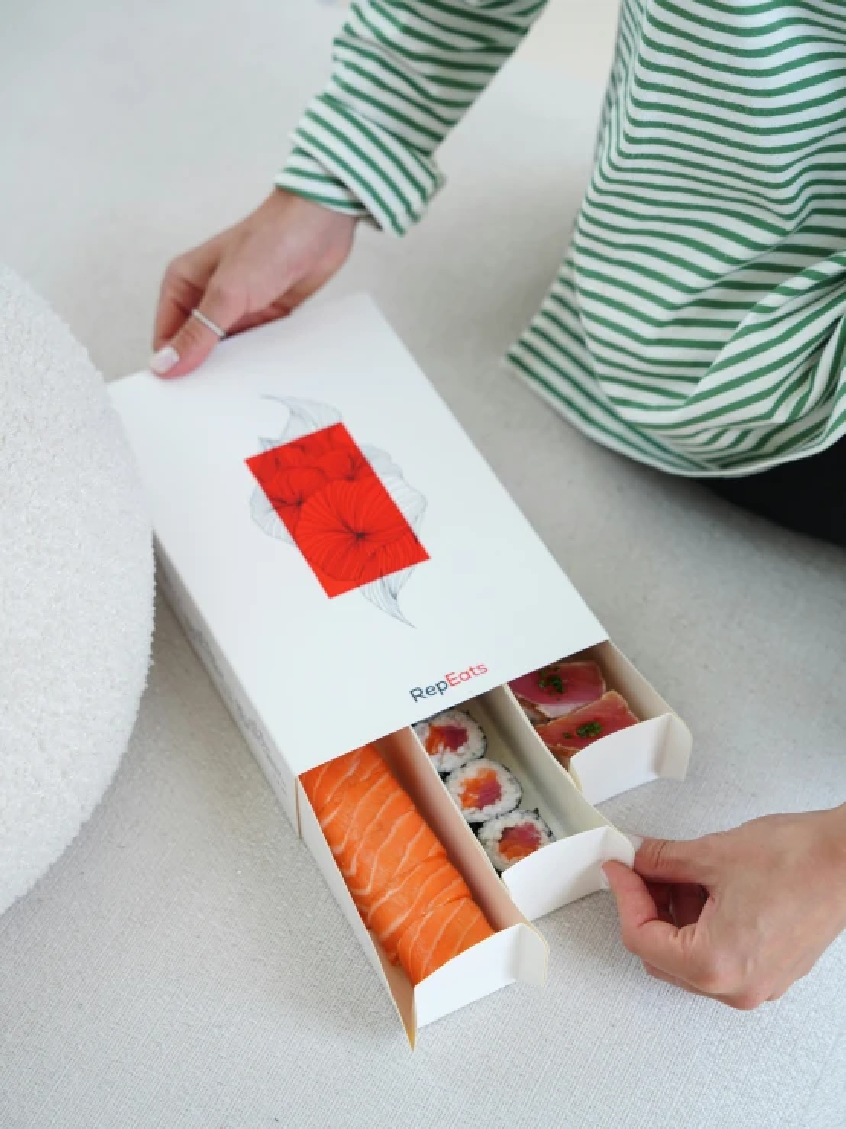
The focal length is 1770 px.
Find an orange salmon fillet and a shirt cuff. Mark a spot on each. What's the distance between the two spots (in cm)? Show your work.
Orange salmon fillet: pixel (394, 865), depth ≈ 68.7 cm
Shirt cuff: pixel (358, 167), depth ≈ 83.2 cm
Difference in the image plane ≈ 30.4 cm
Depth difference = 83.2 - 68.7 = 14.5 cm
Straight-line distance = √(difference in the image plane² + depth difference²) = √(30.4² + 14.5²) = 33.7 cm
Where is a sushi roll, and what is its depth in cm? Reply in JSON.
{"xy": [483, 790], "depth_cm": 72.0}
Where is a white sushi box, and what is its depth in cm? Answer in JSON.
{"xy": [381, 608], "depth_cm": 73.2}
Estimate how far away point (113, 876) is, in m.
0.734
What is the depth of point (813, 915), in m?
0.658
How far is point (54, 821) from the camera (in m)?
0.672
